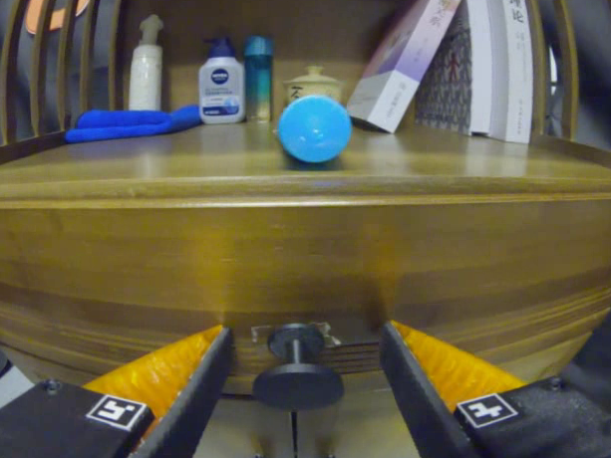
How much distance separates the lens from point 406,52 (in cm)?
25.9

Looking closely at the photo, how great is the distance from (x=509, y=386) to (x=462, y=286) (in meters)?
0.068

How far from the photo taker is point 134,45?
368 mm

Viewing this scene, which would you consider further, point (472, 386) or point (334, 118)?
point (334, 118)

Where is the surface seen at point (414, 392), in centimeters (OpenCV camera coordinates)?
(3.7, 6.6, 9.2)

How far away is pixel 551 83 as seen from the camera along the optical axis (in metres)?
0.228

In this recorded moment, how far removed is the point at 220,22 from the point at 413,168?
0.437 meters

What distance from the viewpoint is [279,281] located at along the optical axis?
0.129 meters

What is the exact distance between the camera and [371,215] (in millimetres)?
116

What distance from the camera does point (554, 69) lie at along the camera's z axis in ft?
0.708

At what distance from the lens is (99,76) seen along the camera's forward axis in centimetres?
33.7

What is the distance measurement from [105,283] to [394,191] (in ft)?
0.443

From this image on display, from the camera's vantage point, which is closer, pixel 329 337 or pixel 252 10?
pixel 329 337

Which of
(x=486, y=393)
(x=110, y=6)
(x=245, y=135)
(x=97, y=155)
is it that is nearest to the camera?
(x=486, y=393)

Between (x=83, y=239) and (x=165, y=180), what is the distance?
0.051 metres

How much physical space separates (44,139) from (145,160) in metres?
0.221

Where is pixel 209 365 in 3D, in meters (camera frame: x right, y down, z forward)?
(-0.036, 0.060, 0.108)

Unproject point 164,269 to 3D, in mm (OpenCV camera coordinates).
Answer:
(-58, 20, 124)

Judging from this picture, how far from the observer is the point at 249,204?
0.367ft

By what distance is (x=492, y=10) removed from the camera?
0.758ft

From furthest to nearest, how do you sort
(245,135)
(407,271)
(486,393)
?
(245,135) → (407,271) → (486,393)

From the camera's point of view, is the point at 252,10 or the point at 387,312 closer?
the point at 387,312

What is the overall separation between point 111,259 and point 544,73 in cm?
41.7
